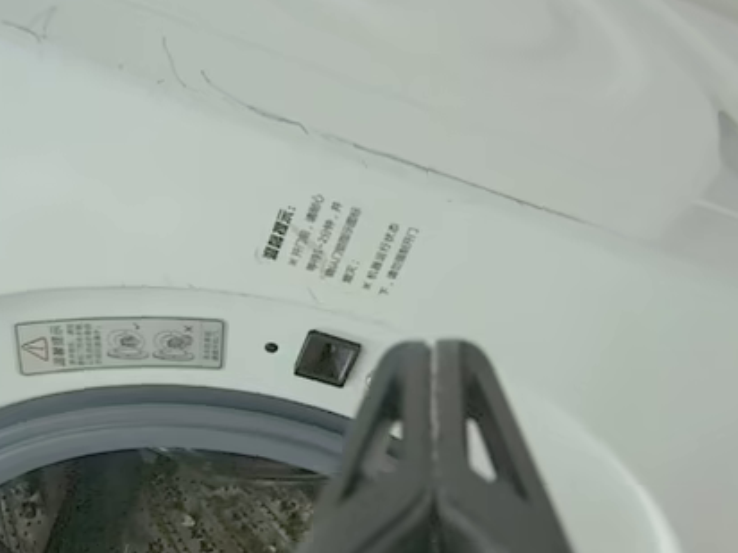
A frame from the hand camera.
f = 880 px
(1) What's the camera depth reading for pixel (111,296)?
Solution: Approx. 13 inches
(2) What's the distance from my viewpoint to the washing machine at (178,133)?
Solution: Approx. 11 inches
(3) Which one is more distant from the lens: pixel (231,489) or pixel (677,247)?
Solution: Pixel (231,489)
